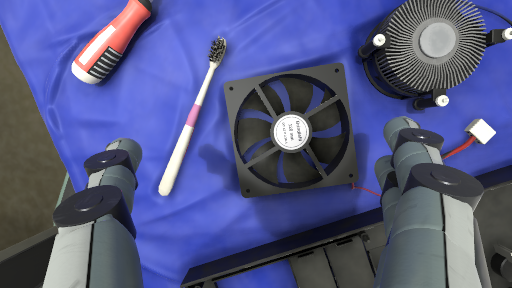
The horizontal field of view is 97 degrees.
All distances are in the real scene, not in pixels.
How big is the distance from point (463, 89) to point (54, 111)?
44.9 cm

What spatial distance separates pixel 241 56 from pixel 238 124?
74 millimetres

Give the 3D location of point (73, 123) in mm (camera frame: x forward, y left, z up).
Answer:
(257, 206, 23)

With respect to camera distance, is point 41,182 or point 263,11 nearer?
point 263,11

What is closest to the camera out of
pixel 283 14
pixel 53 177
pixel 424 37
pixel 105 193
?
pixel 105 193

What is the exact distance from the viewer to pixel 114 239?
6.5 cm

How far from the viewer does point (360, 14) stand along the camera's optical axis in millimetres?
236

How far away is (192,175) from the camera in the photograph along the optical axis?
259 millimetres

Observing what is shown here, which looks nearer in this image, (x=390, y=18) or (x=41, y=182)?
(x=390, y=18)

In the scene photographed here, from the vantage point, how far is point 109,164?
10.1 cm

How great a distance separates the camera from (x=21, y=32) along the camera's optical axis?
0.836 feet

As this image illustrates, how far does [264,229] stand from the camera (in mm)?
260

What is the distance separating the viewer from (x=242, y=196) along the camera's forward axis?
0.849 ft

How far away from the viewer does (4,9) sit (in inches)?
9.94

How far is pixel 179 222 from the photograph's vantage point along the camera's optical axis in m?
0.261

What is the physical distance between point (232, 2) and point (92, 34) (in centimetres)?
15.7

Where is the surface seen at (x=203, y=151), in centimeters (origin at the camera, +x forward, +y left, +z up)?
(25.4, 5.9, -0.8)

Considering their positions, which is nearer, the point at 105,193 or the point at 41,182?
the point at 105,193

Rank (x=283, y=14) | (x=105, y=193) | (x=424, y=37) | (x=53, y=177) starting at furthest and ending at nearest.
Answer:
1. (x=53, y=177)
2. (x=283, y=14)
3. (x=424, y=37)
4. (x=105, y=193)

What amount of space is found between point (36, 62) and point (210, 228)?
0.271 metres

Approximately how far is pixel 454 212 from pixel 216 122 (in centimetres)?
21.9

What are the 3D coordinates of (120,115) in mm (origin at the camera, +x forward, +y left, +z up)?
(256, 152, 32)

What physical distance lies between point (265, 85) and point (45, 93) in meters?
0.250
